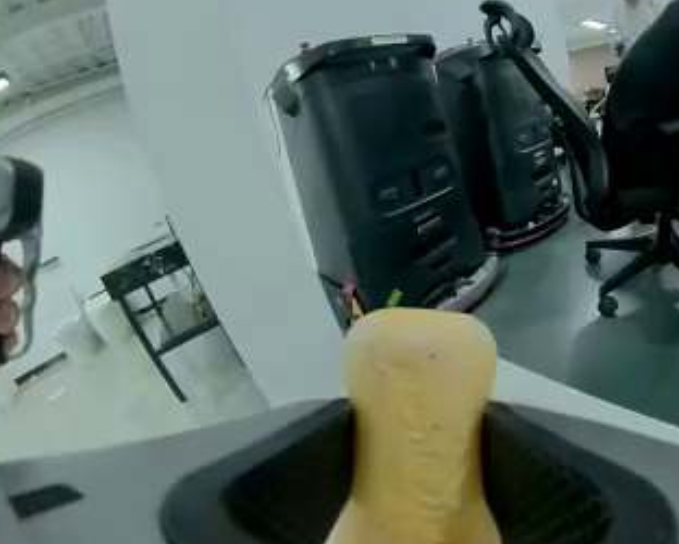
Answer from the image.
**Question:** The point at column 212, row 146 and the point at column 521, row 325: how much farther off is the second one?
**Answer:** 38.6 cm

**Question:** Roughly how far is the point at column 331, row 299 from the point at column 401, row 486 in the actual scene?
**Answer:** 117.2 cm

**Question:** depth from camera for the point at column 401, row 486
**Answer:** 9.8 cm

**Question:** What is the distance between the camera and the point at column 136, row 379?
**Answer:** 223.2 cm

